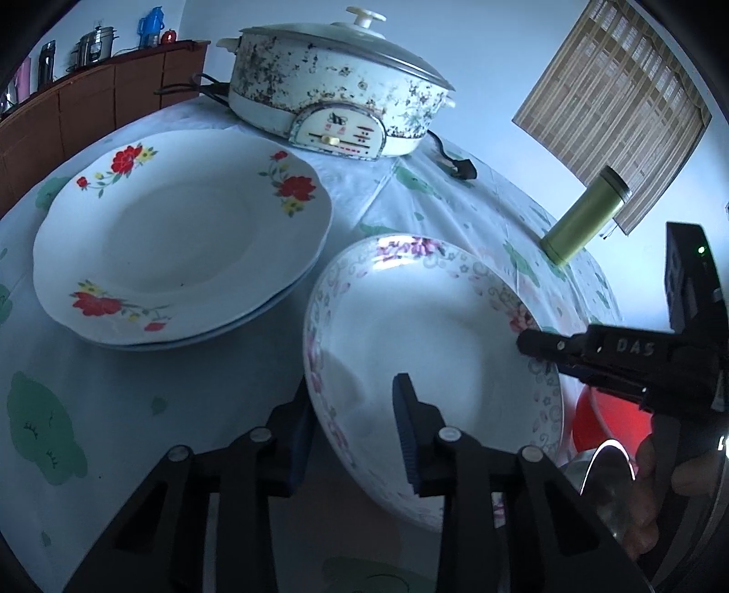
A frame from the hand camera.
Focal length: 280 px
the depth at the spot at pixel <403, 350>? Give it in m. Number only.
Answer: 0.156
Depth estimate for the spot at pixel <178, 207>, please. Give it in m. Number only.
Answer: 0.141
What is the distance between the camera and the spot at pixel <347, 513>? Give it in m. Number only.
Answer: 0.099
